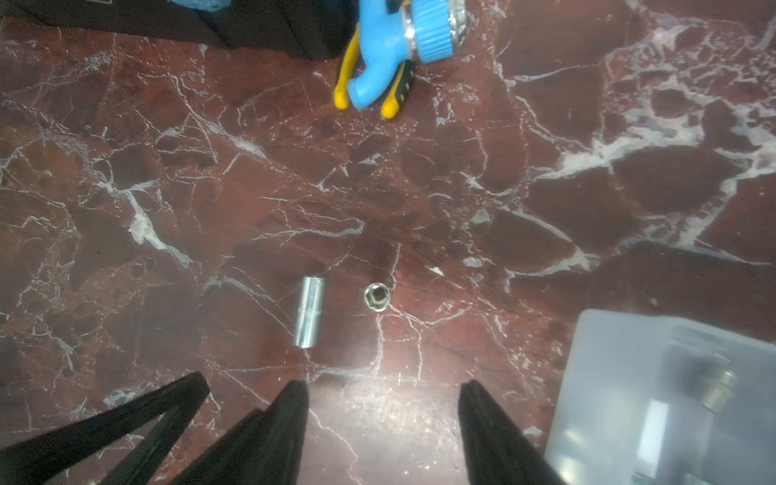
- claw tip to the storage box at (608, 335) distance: 138mm
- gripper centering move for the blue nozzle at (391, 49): 5mm to the right, then 112mm up
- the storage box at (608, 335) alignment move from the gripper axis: 125mm to the right, then 25mm down
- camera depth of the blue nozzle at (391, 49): 182mm
